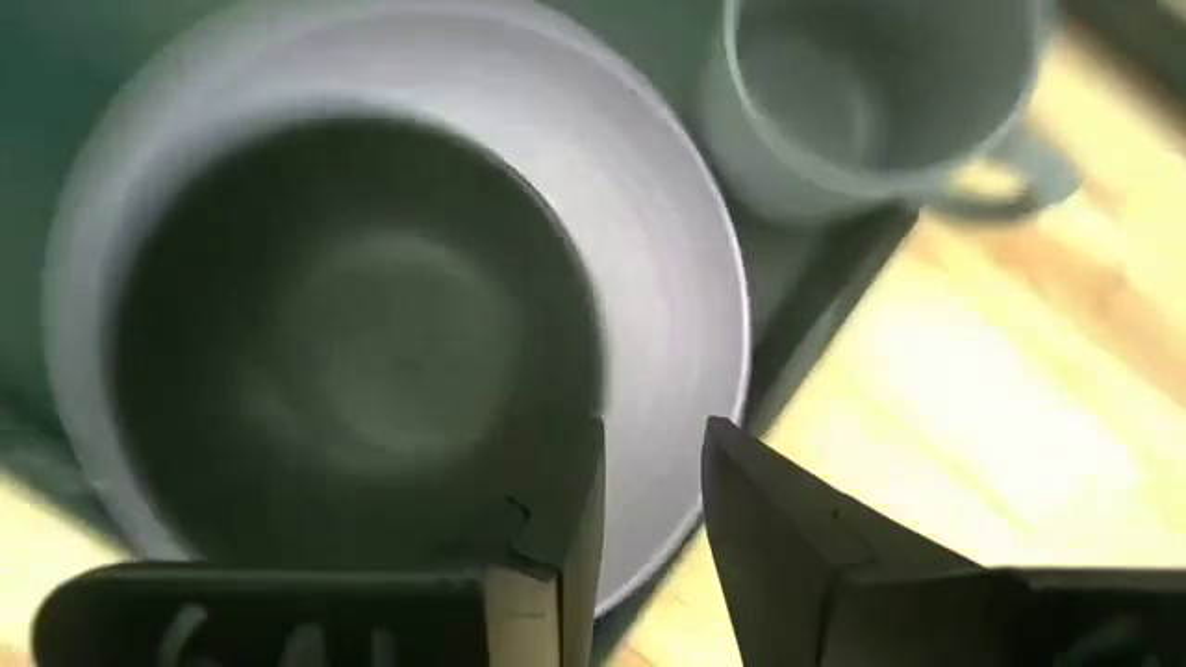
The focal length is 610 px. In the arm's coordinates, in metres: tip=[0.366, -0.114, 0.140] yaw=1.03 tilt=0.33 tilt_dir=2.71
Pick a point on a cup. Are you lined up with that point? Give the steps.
Cup: pixel (866, 91)
Spot straight below the gripper: (632, 373)
Error right in the image ~ 0.096 m
Error up in the image ~ 0.116 m
Image right, in the arm's axes = (cos(yaw), sin(yaw)) = (cos(1.03), sin(1.03)) = (0.515, 0.857)
Image up, in the arm's axes = (-sin(yaw), cos(yaw)) = (-0.857, 0.515)
Move = error right * image right + error up * image up = 0.096 * (0.515, 0.857) + 0.116 * (-0.857, 0.515) = (-0.050, 0.142) m
New position = tip + move = (0.366, -0.114) + (-0.050, 0.142) = (0.316, 0.028) m
Distance to move = sqrt((-0.050)**2 + 0.142**2) = 0.151 m
Lined up (within 0.02 m)? 0.151 >= 0.02, so no
